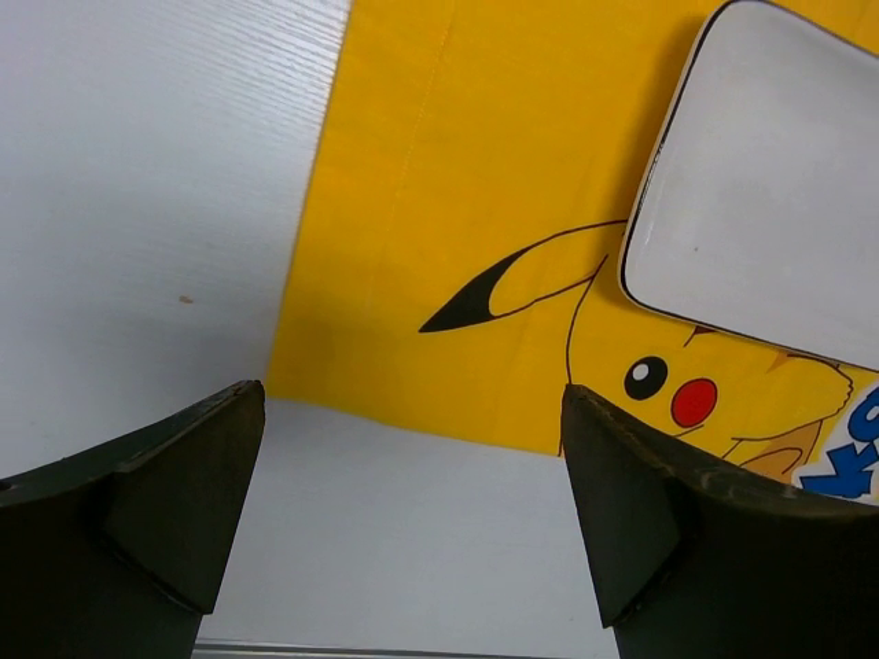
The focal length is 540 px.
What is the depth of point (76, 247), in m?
0.245
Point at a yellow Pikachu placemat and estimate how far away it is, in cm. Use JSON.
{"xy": [492, 126], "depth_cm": 26.7}
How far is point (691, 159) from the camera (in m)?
0.284
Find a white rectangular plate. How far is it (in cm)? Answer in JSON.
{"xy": [751, 240], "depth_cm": 31.1}
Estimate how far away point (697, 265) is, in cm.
30.8
